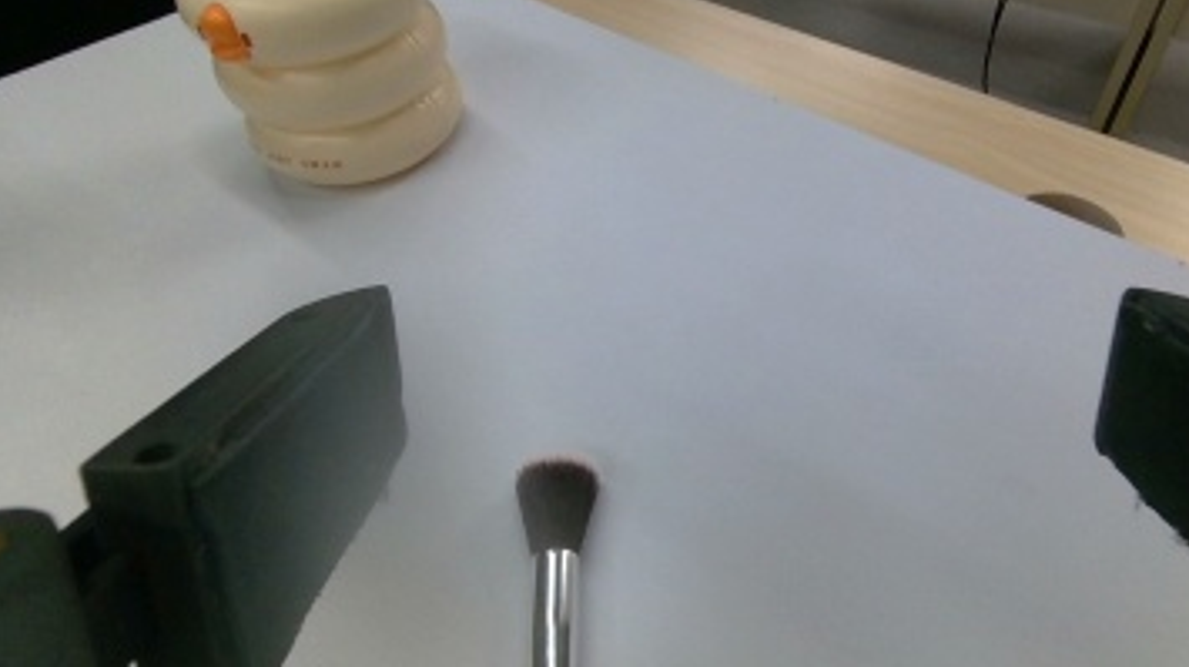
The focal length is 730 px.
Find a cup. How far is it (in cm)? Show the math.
Location: (319, 28)
Opposite edges: (218, 78), (437, 15)
Span in pixels = √((437 - 218)² + (78 - 15)²) = 228 px
True span ≈ 9.6 cm
Depth = focal length × true span / span in pixels = 730 × 9.6 / 228 = 30.7 cm
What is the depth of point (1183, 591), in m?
0.20
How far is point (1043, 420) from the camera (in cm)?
24.5
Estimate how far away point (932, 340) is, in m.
0.27
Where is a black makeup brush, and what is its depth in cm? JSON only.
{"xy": [557, 484], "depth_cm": 21.8}
